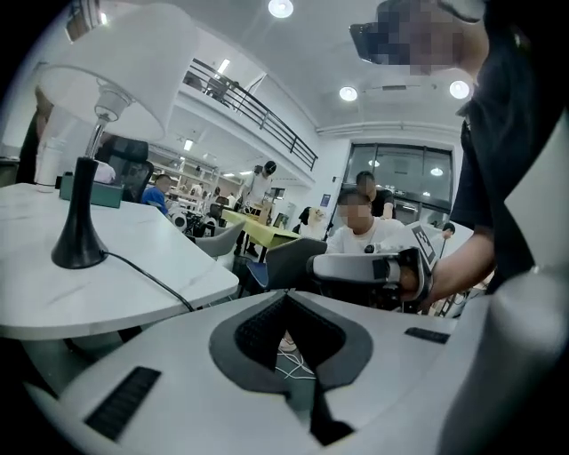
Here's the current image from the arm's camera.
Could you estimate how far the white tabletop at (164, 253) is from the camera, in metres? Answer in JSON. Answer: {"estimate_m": 0.197}
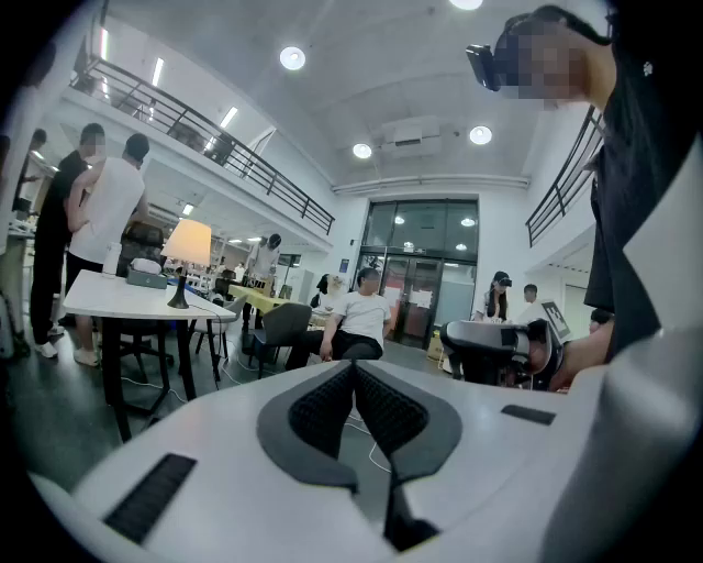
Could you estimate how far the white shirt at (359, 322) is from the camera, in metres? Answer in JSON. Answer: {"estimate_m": 1.452}
